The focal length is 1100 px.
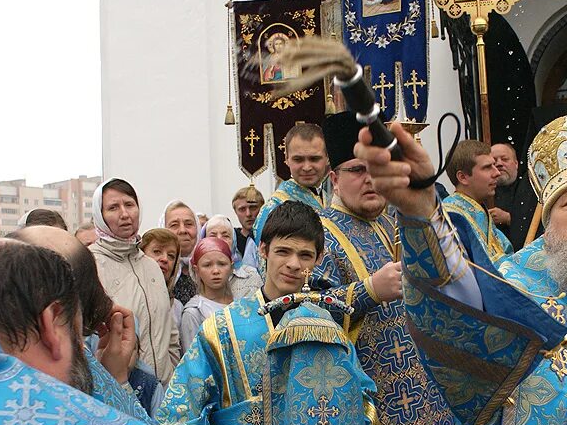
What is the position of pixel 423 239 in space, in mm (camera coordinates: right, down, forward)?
(304, 58, 2386)

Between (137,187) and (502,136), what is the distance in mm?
4051

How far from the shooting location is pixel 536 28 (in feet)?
39.8

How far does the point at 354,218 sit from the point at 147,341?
143cm

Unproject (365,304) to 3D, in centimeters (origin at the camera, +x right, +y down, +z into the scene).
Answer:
(32, 36, 434)

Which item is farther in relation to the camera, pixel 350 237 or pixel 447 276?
pixel 350 237

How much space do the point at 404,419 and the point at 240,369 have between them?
0.95 m

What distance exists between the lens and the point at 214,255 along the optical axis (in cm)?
581

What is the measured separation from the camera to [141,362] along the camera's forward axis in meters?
5.18

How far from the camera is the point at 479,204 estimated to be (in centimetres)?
602

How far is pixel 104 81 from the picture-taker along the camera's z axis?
1242cm

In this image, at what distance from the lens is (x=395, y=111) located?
9.46 metres

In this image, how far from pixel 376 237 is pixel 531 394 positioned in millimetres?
2106

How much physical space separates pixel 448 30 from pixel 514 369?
8.36m

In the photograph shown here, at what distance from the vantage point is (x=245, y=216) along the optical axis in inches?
297

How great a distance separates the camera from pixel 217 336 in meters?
3.95

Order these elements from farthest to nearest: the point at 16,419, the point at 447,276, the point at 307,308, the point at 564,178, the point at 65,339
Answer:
1. the point at 307,308
2. the point at 564,178
3. the point at 447,276
4. the point at 65,339
5. the point at 16,419

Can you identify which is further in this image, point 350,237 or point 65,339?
point 350,237

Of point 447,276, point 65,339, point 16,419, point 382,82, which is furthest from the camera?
point 382,82

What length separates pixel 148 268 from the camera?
5.85 metres

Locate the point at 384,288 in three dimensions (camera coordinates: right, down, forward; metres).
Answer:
(0.39, 0.29, 4.21)

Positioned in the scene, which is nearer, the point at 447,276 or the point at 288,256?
the point at 447,276

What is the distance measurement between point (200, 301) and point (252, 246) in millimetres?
1022
